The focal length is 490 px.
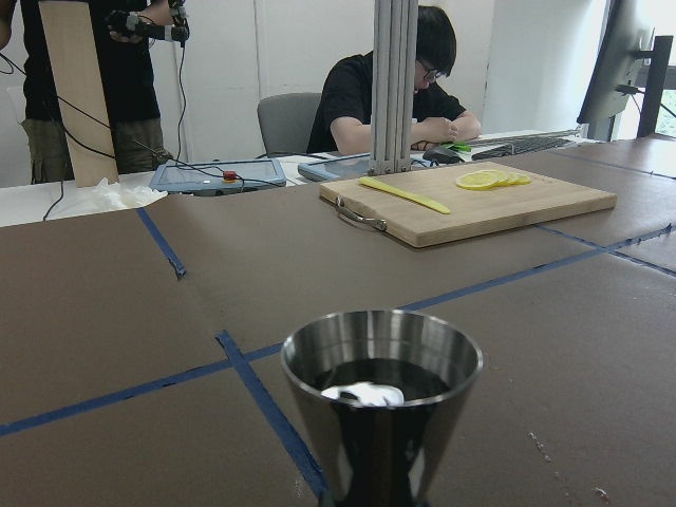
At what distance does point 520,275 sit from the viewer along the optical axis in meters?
0.46

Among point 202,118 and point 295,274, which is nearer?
point 295,274

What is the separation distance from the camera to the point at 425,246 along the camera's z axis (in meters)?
0.53

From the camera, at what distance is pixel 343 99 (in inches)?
59.73

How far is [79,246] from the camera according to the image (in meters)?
0.53

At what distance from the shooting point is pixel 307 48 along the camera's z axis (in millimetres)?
2667

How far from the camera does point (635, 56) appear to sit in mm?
1264

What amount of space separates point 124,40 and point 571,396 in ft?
4.56

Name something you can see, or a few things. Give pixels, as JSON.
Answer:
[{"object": "steel jigger", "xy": [381, 392]}]

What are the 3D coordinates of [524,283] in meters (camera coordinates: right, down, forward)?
(0.169, 0.025, 0.446)

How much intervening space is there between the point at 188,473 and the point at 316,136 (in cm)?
148.0

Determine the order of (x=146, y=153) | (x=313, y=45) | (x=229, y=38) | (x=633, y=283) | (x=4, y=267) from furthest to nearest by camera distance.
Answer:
(x=313, y=45), (x=229, y=38), (x=146, y=153), (x=4, y=267), (x=633, y=283)

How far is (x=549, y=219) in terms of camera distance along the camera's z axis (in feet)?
1.97

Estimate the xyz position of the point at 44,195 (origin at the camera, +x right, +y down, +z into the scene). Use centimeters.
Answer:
(-64.5, -13.3, 107.7)

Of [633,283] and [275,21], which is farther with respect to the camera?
[275,21]

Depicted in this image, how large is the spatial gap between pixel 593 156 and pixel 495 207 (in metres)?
0.51

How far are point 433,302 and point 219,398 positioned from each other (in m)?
0.20

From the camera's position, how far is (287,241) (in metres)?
0.54
